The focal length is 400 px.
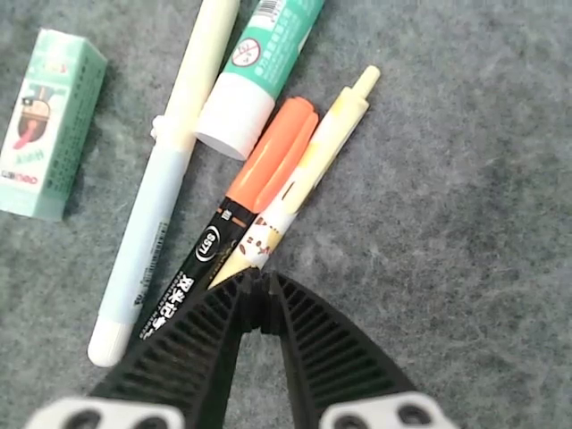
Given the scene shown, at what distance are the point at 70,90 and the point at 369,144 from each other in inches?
3.86

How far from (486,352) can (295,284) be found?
0.230 ft

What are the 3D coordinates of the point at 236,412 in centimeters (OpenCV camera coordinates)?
(-1.9, 6.4, 13.0)

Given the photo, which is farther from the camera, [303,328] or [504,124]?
[504,124]

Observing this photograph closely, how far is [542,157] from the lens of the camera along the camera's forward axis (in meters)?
0.14

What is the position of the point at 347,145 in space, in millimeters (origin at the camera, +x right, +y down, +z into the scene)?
(18, -24, 141)

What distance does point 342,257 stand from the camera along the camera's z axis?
0.14 m

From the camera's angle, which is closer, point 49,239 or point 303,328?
point 303,328

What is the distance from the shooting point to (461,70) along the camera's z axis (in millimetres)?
145

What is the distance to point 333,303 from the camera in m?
0.13

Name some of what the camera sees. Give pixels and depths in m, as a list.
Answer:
- orange marker [260, 174]: 0.128 m

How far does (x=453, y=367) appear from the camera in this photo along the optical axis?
132 mm

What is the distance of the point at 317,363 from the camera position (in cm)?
8.8

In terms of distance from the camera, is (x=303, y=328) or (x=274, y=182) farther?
(x=274, y=182)

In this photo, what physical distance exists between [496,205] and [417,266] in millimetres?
35

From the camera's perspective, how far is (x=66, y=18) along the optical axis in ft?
0.47

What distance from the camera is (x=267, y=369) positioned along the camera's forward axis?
0.13 m

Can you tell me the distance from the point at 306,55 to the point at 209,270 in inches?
3.25
